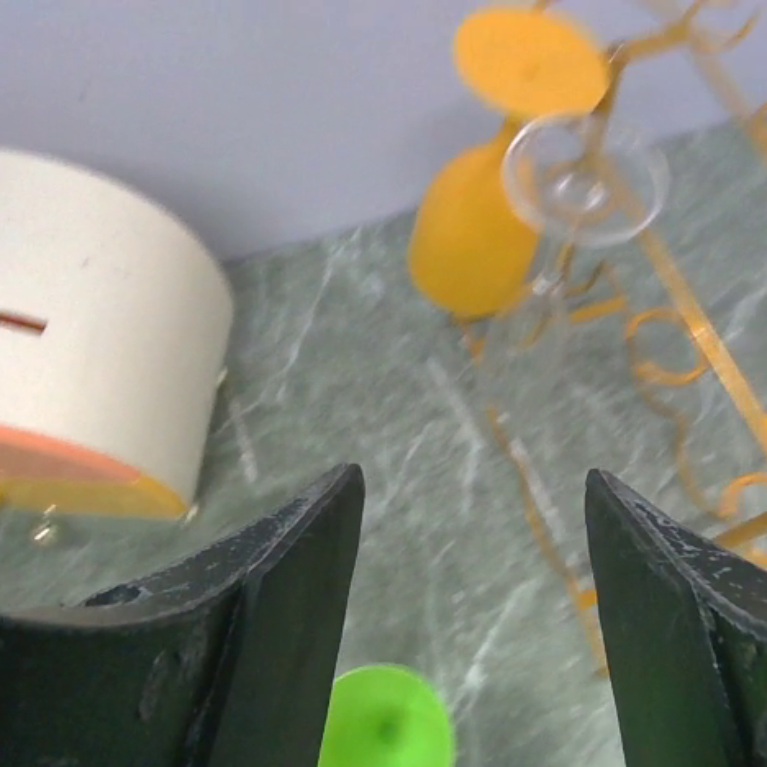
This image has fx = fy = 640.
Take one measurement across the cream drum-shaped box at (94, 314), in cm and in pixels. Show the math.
Physical size ≈ 21.6 cm
Endpoints: (94, 174), (94, 513)
Apparent size = 513 − 174 = 339 px
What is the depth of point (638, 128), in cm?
71.5
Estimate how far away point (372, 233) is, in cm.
66.3
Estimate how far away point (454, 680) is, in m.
0.503
